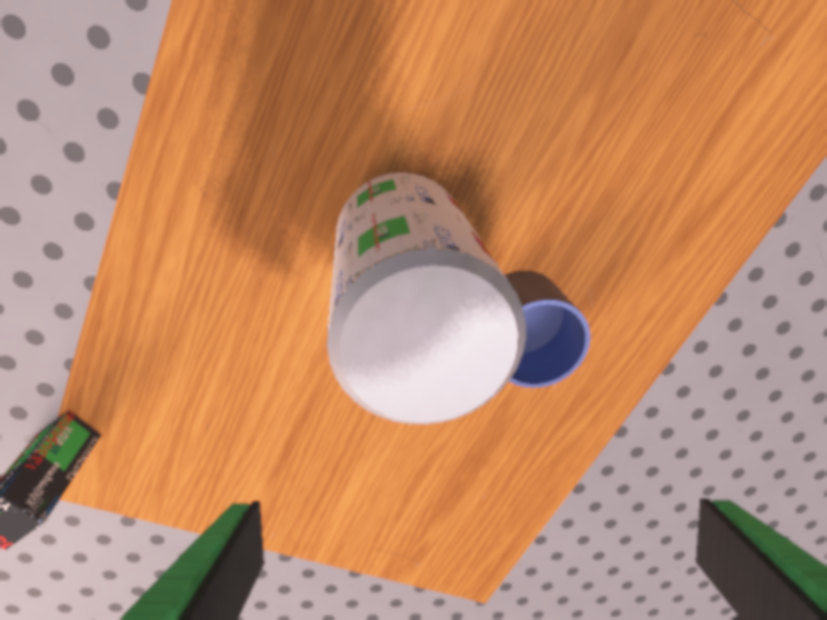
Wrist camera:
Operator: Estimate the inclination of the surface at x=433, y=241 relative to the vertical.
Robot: 1°
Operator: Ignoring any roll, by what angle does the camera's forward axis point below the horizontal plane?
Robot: 64°
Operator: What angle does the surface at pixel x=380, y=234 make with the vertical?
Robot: 0°
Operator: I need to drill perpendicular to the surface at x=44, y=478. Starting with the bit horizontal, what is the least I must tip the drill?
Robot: 0°
